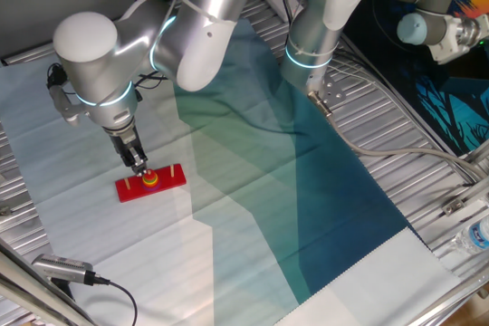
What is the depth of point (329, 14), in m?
0.92
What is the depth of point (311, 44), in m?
1.02
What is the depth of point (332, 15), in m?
0.92
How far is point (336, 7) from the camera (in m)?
0.90
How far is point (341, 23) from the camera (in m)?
0.98
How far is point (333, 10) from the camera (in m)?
0.91
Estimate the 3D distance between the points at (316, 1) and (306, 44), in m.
0.13
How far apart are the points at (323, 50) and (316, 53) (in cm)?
1.9
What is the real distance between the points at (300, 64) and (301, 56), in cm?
2.8
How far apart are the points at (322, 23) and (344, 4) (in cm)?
6.8
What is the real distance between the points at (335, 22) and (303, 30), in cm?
7.8
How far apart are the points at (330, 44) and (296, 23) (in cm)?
9.9
